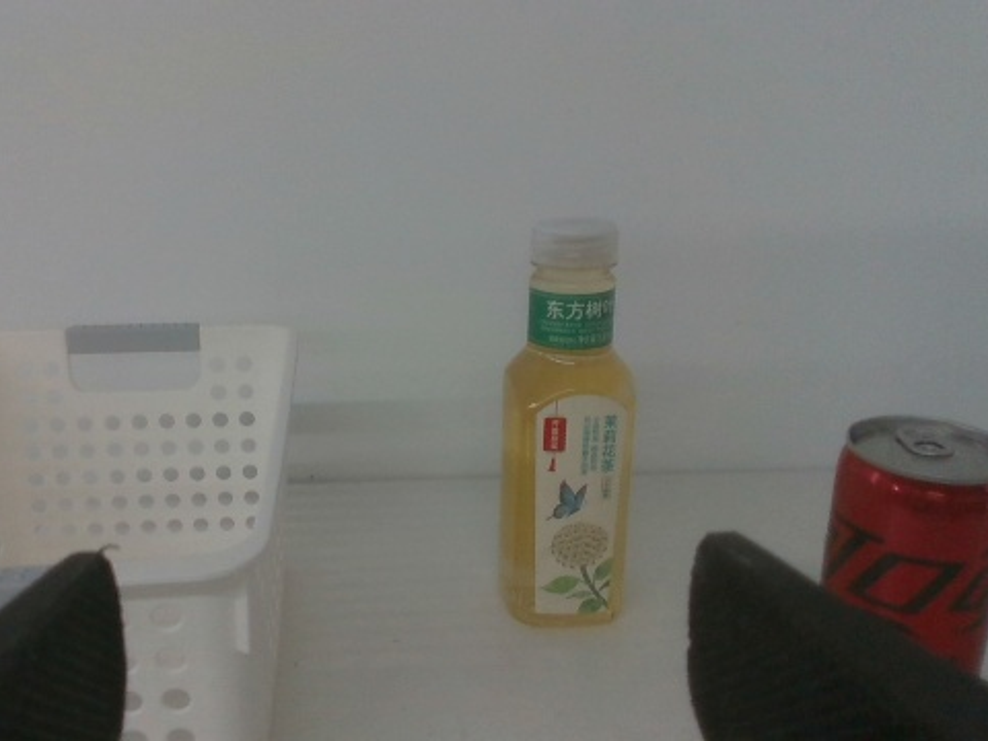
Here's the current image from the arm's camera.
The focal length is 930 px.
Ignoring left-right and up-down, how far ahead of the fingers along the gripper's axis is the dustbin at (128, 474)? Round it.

Estimated 37 centimetres.

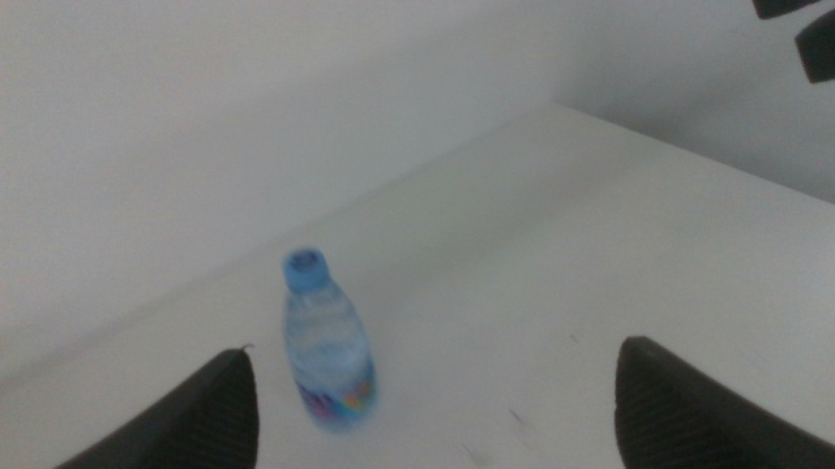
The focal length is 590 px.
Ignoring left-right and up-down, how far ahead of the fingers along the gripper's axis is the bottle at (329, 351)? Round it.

Estimated 28 centimetres.

